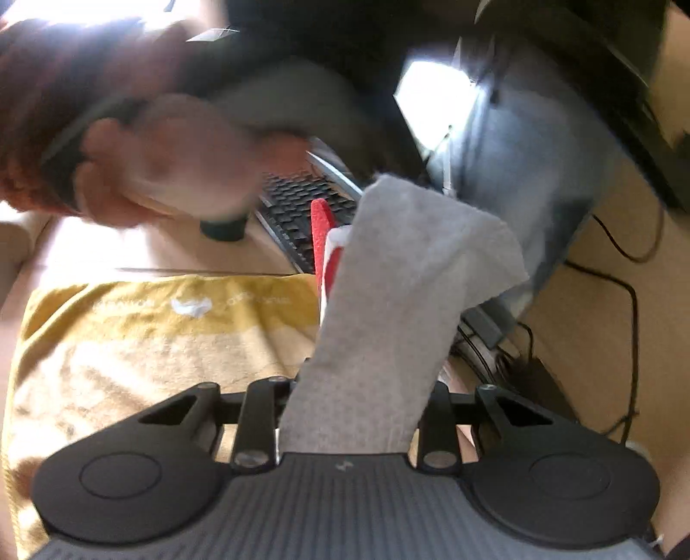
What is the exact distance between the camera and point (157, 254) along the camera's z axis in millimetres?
291

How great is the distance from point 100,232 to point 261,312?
21.6 centimetres

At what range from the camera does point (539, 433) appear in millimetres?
58

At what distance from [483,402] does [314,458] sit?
0.05m

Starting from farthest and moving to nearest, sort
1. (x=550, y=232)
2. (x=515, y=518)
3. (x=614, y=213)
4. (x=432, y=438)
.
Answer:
(x=614, y=213)
(x=550, y=232)
(x=432, y=438)
(x=515, y=518)

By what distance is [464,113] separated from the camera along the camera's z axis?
0.30 meters

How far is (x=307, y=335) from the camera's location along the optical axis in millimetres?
280

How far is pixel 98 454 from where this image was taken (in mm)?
44

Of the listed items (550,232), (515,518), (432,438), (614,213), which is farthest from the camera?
(614,213)

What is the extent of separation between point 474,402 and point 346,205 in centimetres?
40.1

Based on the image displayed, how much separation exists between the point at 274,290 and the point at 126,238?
7.18 inches

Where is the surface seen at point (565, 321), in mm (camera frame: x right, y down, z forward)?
(275, 43, 330)

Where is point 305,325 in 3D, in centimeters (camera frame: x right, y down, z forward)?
(-3.6, 3.5, 29.2)

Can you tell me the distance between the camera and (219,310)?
0.868 feet

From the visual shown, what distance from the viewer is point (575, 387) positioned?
1.004 ft

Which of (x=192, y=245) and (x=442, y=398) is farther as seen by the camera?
(x=192, y=245)

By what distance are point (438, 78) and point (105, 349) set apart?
0.45 metres

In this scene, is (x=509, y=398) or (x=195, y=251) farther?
(x=195, y=251)

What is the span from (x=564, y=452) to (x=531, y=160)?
272 mm

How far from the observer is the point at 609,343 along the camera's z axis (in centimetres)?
27.7

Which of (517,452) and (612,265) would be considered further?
(612,265)

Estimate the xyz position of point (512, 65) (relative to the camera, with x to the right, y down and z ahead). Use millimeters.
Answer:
(182, -242, 250)

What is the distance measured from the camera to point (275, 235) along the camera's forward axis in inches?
15.76
